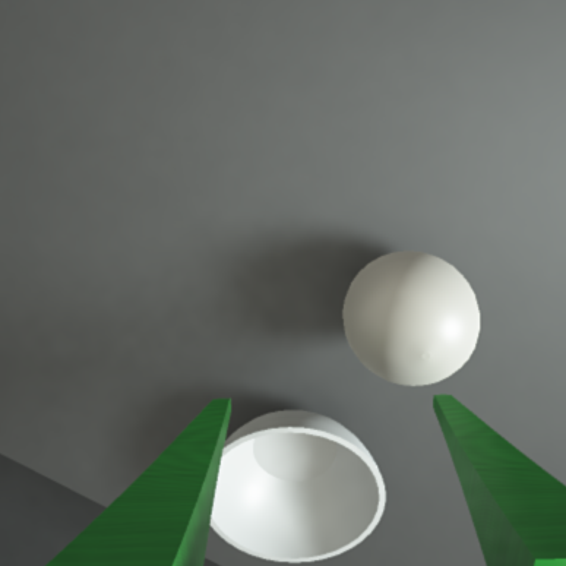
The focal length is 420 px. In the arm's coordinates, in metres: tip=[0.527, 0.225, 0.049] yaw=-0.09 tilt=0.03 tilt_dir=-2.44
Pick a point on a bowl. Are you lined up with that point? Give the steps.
Bowl: at (296, 489)
Where the gripper would land: (327, 336)
Error right in the picture ≈ -0.019 m
Error up in the picture ≈ -0.100 m
Picture right, in the arm's axes = (cos(yaw), sin(yaw)) = (cos(-0.09), sin(-0.09)) = (0.996, -0.090)
Picture up, in the arm's axes = (-sin(yaw), cos(yaw)) = (0.090, 0.996)
Move = error right · picture right + error up · picture up = -0.019 · (0.996, -0.090) + (-0.100) · (0.090, 0.996) = (-0.028, -0.098) m
Target = tip + move = (0.527, 0.225) + (-0.028, -0.098) = (0.499, 0.127) m
Length of the move = √((-0.028)² + (-0.098)²) = 0.102 m
Lined up (within 0.02 m)? 0.102 ≥ 0.02, so no
